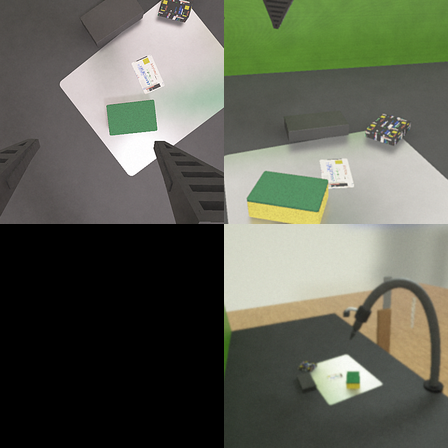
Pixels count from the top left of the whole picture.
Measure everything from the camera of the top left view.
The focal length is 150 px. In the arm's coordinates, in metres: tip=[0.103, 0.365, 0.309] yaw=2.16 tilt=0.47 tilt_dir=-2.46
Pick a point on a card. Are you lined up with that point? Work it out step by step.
Card: at (148, 74)
Spot straight below the gripper: (114, 119)
Error right in the picture: about 0.081 m
Error up in the picture: about 0.113 m
Picture right, in the arm's axes = (cos(yaw), sin(yaw)) = (cos(2.16), sin(2.16)) = (-0.556, 0.831)
Picture up, in the arm's axes = (-sin(yaw), cos(yaw)) = (-0.831, -0.556)
Move = error right * picture right + error up * picture up = 0.081 * (-0.556, 0.831) + 0.113 * (-0.831, -0.556) = (-0.139, 0.004) m
Target = tip + move = (0.103, 0.365) + (-0.139, 0.004) = (-0.036, 0.369) m
Length of the move = sqrt((-0.139)^2 + 0.004^2) = 0.139 m
Lined up (within 0.02 m)? 0.139 >= 0.02, so no
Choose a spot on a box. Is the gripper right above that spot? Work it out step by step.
Box: at (111, 19)
Spot straight below the gripper: (114, 119)
Error right in the picture: about -0.012 m
Error up in the picture: about 0.234 m
Picture right, in the arm's axes = (cos(yaw), sin(yaw)) = (cos(2.16), sin(2.16)) = (-0.556, 0.831)
Picture up, in the arm's axes = (-sin(yaw), cos(yaw)) = (-0.831, -0.556)
Move = error right * picture right + error up * picture up = -0.012 * (-0.556, 0.831) + 0.234 * (-0.831, -0.556) = (-0.188, -0.140) m
Target = tip + move = (0.103, 0.365) + (-0.188, -0.140) = (-0.085, 0.225) m
Length of the move = sqrt((-0.188)^2 + (-0.140)^2) = 0.234 m
Lined up (within 0.02 m)? 0.234 >= 0.02, so no
